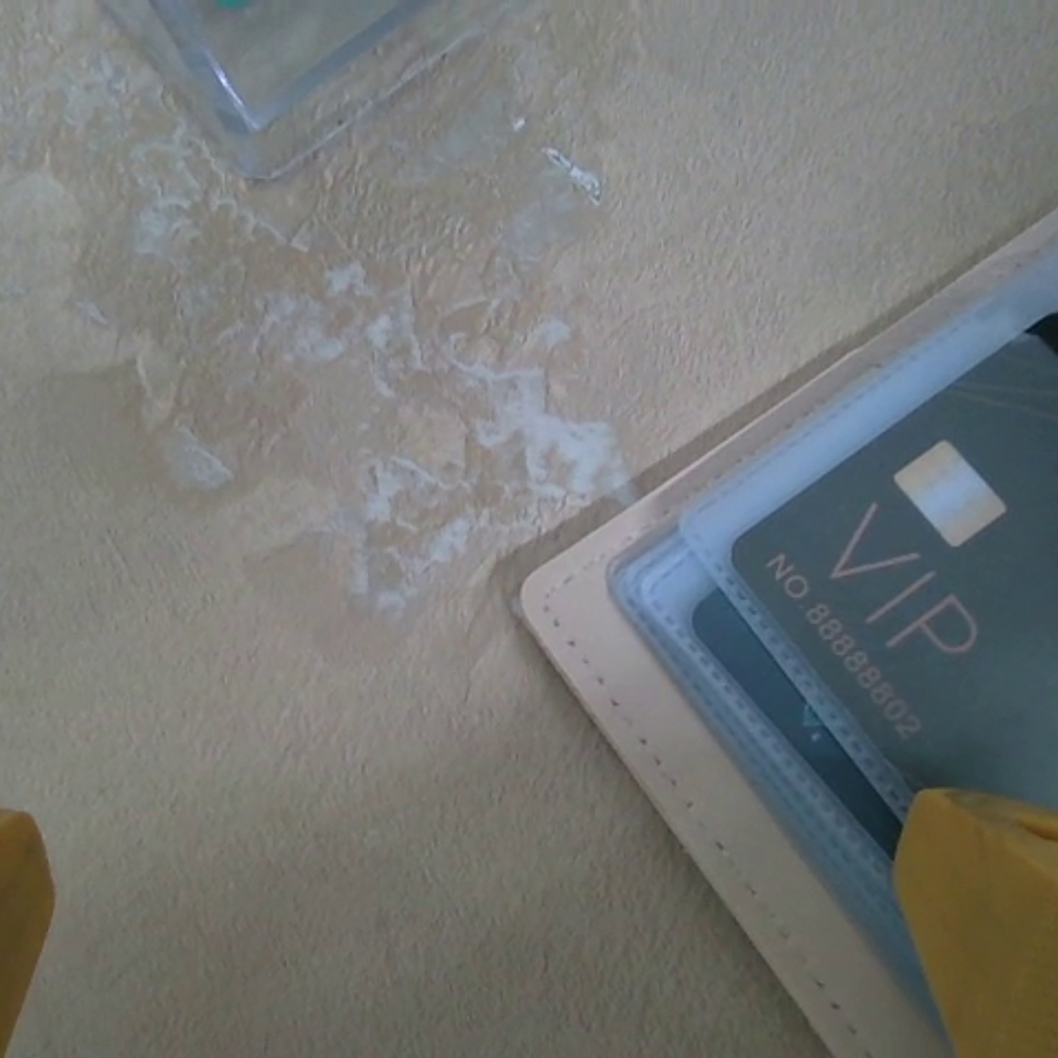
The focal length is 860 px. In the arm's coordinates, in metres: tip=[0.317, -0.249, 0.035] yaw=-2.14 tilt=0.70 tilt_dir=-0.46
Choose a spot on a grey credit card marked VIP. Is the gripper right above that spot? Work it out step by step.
Grey credit card marked VIP: pixel (966, 578)
Spot straight below the gripper: (476, 820)
Gap right in the image ≈ 0.060 m
Gap up in the image ≈ 0.029 m
Image right, in the arm's axes = (cos(yaw), sin(yaw)) = (cos(-2.14), sin(-2.14)) = (-0.539, -0.842)
Image up, in the arm's axes = (-sin(yaw), cos(yaw)) = (0.842, -0.539)
Move = gap right · image right + gap up · image up = 0.060 · (-0.539, -0.842) + 0.029 · (0.842, -0.539) = (-0.008, -0.066) m
New position = tip + move = (0.317, -0.249) + (-0.008, -0.066) = (0.309, -0.315) m
Length of the move = √((-0.008)² + (-0.066)²) = 0.066 m
Lined up (within 0.02 m)? 0.066 ≥ 0.02, so no
